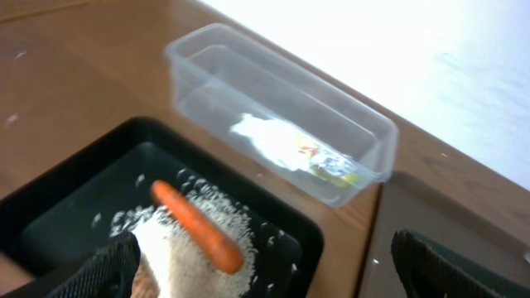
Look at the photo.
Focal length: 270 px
Input: Teleop here, how wide is the carrot at (221, 251) so I can set the jaws? Answer in m.
Output: 0.024
Input: What's the overall length of the carrot at (221, 251)? Answer in m.
Output: 0.132
Input: How far off is the carrot at (221, 251) from the black tray at (87, 187)? Answer in m.
Output: 0.164
